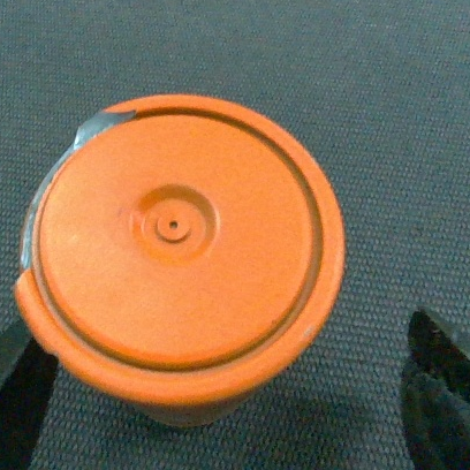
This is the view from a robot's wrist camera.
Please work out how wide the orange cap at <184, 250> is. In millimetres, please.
48 mm wide.
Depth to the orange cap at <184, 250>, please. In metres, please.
Maybe 0.070 m.
